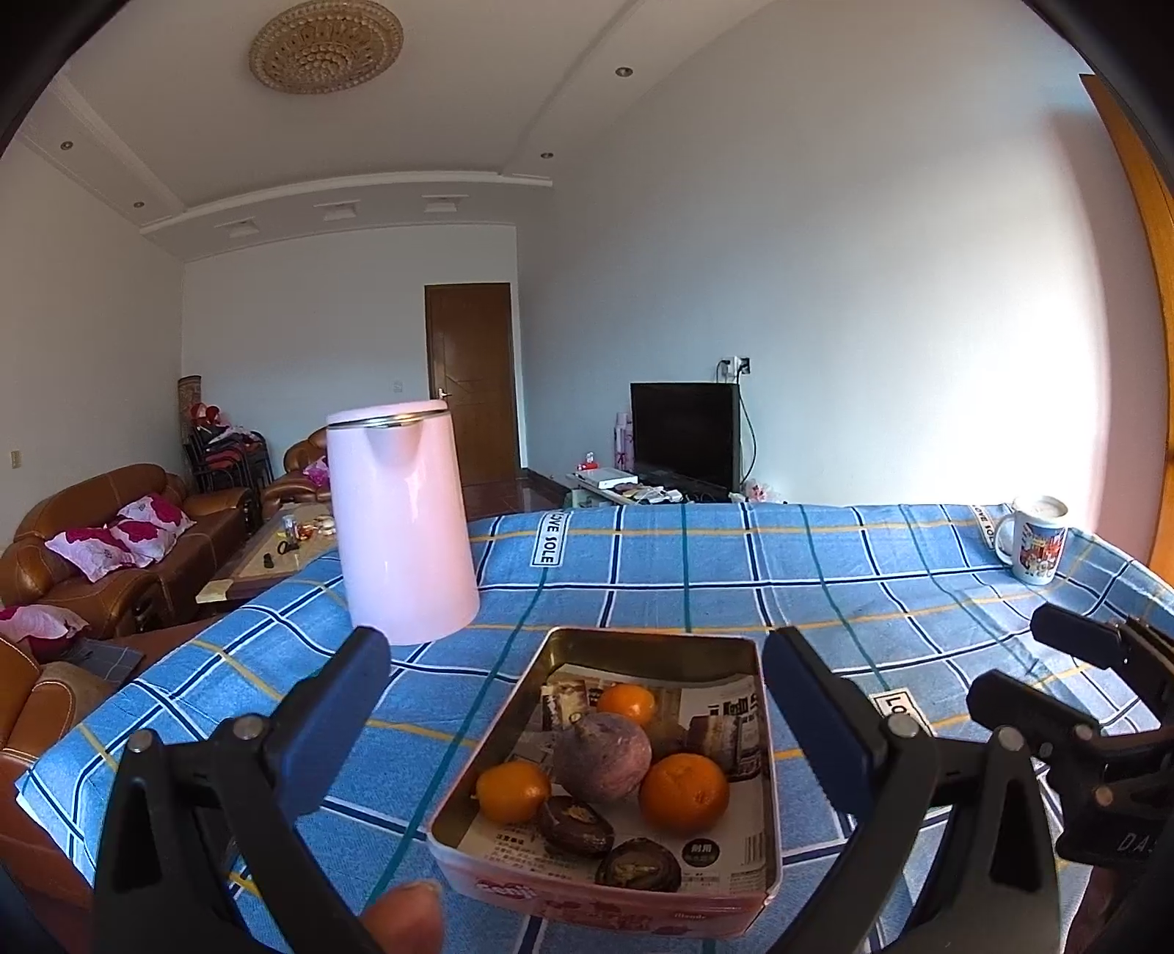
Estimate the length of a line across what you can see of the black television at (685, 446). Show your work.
Actual span ≈ 49.3 cm
Edges: (685, 383), (686, 492)
Span in the image = sqrt((686 - 685)^2 + (492 - 383)^2) = 109 px
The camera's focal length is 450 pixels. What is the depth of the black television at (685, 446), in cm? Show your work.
Depth = focal length * actual span / span in the image = 450 * 49.3 / 109 = 203.5 cm
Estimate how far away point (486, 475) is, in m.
4.607
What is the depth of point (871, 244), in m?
1.048
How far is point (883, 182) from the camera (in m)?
0.902
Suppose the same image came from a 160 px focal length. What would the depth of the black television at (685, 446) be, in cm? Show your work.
Depth = focal length * actual span / span in the image = 160 * 49.3 / 109 = 72.4 cm
